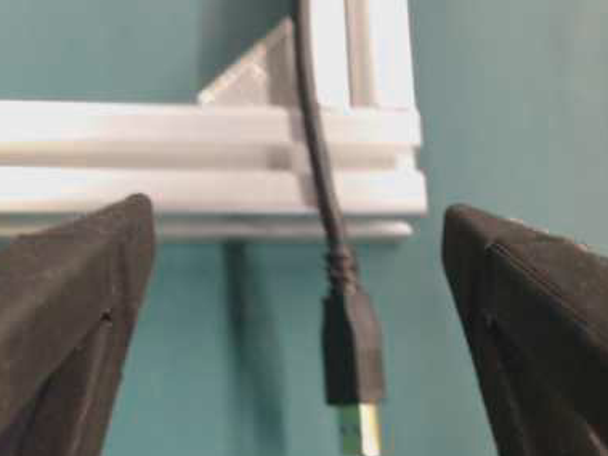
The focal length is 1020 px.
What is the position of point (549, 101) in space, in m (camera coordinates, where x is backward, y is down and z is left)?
(-0.321, -0.039, -0.077)

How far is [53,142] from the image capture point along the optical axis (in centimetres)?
26.6

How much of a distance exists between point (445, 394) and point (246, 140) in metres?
0.09

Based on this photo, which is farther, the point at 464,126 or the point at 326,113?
the point at 464,126

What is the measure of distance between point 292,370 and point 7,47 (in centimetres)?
12.8

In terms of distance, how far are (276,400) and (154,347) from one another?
36 mm

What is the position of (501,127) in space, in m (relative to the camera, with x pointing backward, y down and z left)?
(-0.316, -0.031, -0.061)

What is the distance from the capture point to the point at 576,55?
1.073ft

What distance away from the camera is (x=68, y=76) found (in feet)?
0.99

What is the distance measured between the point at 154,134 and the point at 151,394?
0.231 feet

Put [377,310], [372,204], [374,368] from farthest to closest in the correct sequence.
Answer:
[377,310] → [372,204] → [374,368]

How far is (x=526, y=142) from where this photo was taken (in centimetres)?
31.5

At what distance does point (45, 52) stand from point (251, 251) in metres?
0.09

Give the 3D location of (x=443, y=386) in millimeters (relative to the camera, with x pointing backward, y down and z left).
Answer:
(-289, 44, -39)

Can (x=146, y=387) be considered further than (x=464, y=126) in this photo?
No

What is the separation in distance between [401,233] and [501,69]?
0.07 meters

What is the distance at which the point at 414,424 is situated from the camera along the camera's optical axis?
0.28 m

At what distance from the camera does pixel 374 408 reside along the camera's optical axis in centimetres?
24.9

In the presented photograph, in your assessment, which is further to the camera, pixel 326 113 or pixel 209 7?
pixel 209 7

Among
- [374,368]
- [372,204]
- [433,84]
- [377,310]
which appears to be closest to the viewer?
[374,368]

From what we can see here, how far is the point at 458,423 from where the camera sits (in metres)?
0.29

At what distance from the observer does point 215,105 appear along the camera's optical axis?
279mm

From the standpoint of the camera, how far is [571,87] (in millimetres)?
323
